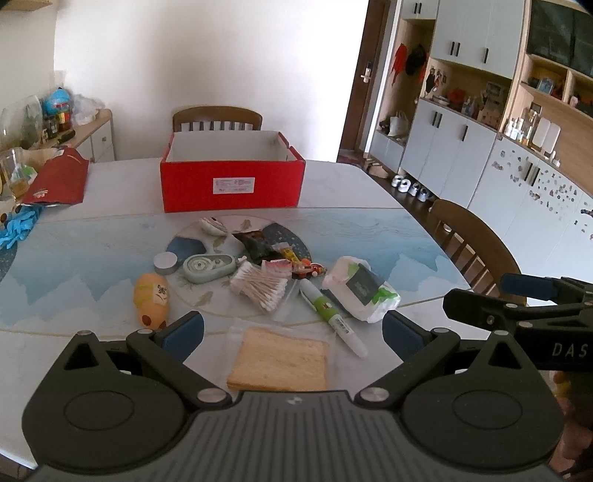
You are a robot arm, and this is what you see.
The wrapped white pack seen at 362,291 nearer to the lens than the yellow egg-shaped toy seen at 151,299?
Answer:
No
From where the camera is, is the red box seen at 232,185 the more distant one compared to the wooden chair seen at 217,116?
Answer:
No
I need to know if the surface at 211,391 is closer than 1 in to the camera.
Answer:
No
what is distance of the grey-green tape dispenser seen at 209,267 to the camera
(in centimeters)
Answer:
39.7 cm
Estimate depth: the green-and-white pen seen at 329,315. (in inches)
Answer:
14.0 in
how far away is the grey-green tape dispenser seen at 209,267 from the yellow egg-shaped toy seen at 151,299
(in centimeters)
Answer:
11.6 cm
